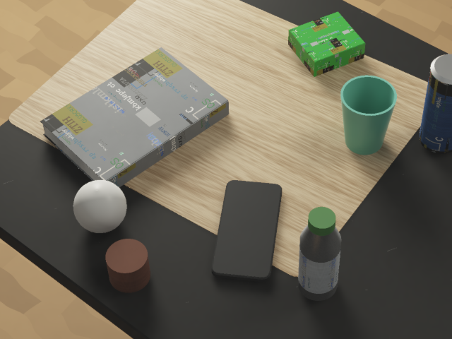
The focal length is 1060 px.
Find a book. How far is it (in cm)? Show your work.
Pixel: (135, 119)
Edges: (70, 160), (197, 75)
Span in the image = √((197 - 70)² + (160 - 75)²) = 153 px
Real span ≈ 20.9 cm
Distance from the camera = focal length · real span / span in the image = 1060 · 20.9 / 153 = 144.8 cm
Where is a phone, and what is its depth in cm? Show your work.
Pixel: (247, 231)
Edges: (219, 226), (275, 234)
Span in the image = √((275 - 219)² + (234 - 226)²) = 57 px
Real span ≈ 7.0 cm
Distance from the camera = focal length · real span / span in the image = 1060 · 7.0 / 57 = 130.2 cm
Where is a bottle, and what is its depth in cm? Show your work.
Pixel: (319, 256)
Edges: (299, 252), (340, 254)
Span in the image = √((340 - 299)² + (254 - 252)²) = 41 px
Real span ≈ 4.5 cm
Distance from the camera = focal length · real span / span in the image = 1060 · 4.5 / 41 = 116.3 cm
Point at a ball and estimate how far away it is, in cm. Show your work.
Pixel: (99, 206)
Edges: (73, 206), (126, 206)
Span in the image = 126 - 73 = 53 px
Real span ≈ 6.3 cm
Distance from the camera = focal length · real span / span in the image = 1060 · 6.3 / 53 = 126.0 cm
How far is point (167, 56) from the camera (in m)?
1.465
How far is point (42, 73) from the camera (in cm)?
265.5
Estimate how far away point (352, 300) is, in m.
1.231
